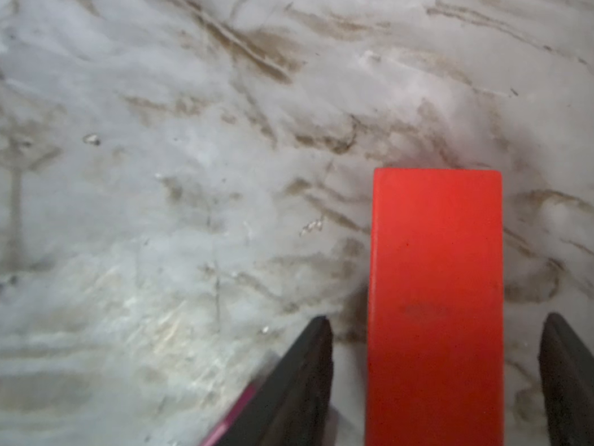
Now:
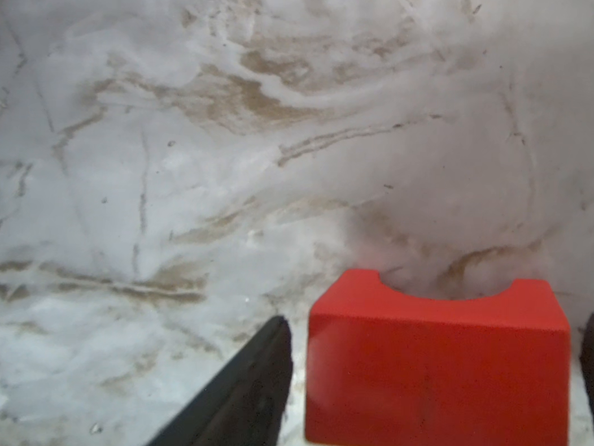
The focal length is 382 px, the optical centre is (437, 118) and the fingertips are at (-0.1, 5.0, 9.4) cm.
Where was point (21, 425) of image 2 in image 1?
[6, 87]
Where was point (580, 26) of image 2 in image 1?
out of view
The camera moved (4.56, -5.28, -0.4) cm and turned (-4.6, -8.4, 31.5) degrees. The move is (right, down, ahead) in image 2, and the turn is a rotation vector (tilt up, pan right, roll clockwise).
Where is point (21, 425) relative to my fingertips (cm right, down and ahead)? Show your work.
Match in image 1: (6, 87)
Lens distortion: small, but non-square pixels can throw off triangulation
Estimated depth ≈ 12.6 cm
Right of the camera ≈ -13.8 cm
Down from the camera ≈ 9.5 cm
From the fingertips = (right, down, depth) − fingertips = (-13.8, 9.5, 12.6) − (-0.1, 5.0, 9.4) = (-13.7, 4.5, 3.2) cm
Between the fingers? no
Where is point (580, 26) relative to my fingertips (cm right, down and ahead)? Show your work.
Match in image 1: out of view, so can't triangulate
Estimated depth ≈ 11.5 cm
Right of the camera ≈ 4.3 cm
Down from the camera ≈ -2.6 cm
From the fingertips = (right, down, depth) − fingertips = (4.3, -2.6, 11.5) − (-0.1, 5.0, 9.4) = (4.4, -7.6, 2.1) cm
Between the fingers? no
